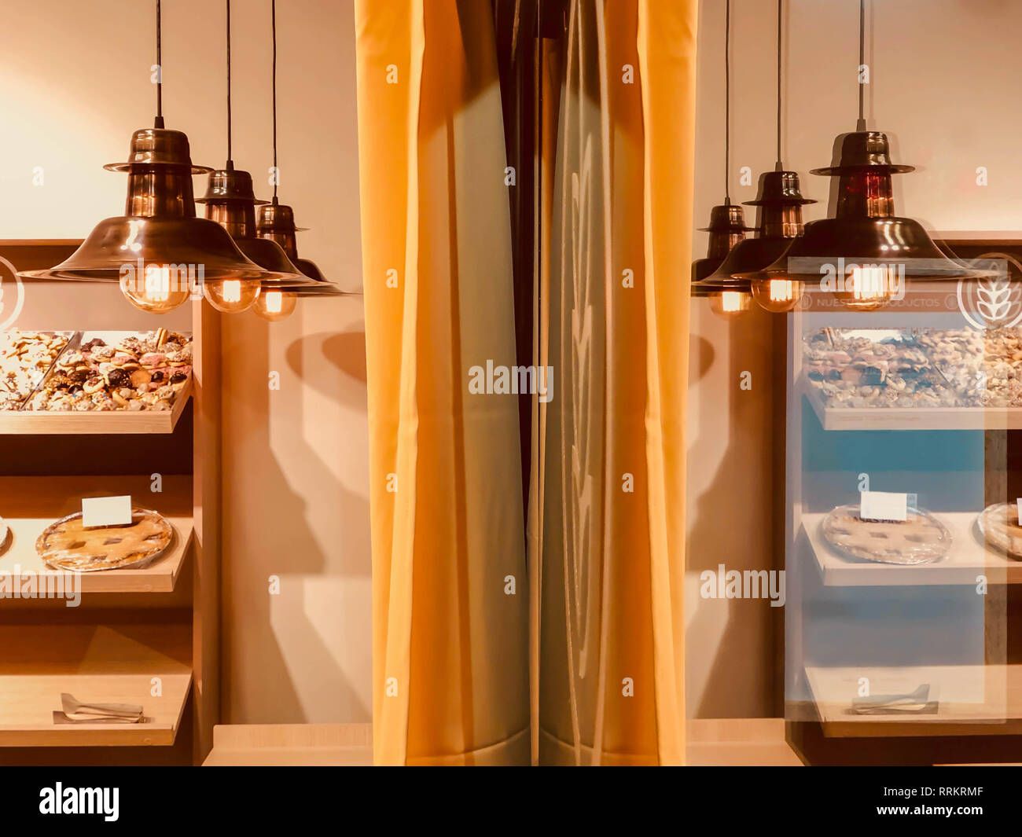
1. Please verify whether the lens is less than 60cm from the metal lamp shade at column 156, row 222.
nope
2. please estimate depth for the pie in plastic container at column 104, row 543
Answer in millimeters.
around 1682mm
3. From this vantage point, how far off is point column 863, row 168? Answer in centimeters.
around 118.6cm
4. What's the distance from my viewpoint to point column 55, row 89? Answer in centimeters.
around 188.4cm
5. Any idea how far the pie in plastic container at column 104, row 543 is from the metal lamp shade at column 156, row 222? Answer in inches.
around 32.2in
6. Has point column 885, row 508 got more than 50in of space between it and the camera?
yep
